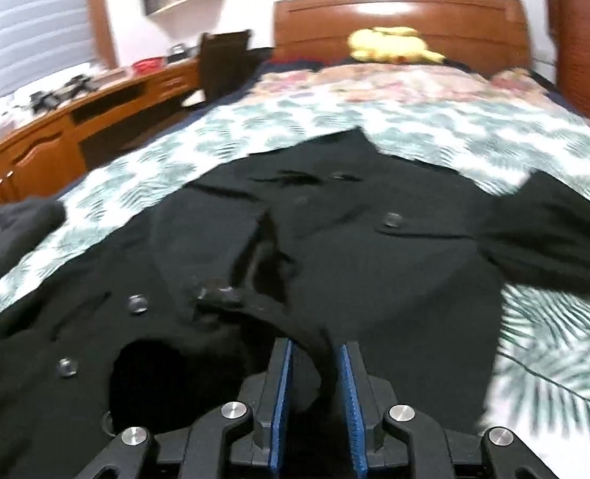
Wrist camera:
I need to know: is the black coat at pixel [324, 242] over 10 centimeters from the camera? True or false? -> True.
What's the depth to pixel [564, 168], in cm? No need to be exact. Digits only. -> 39
quick check: pixel [404, 282] or pixel [476, 155] closer to cam? -> pixel [404, 282]
what depth is pixel [537, 161] at
Give it in cm. No need to be exact. Digits only. -> 43
which one closer to camera, pixel [327, 15] or pixel [275, 187]? -> pixel [275, 187]
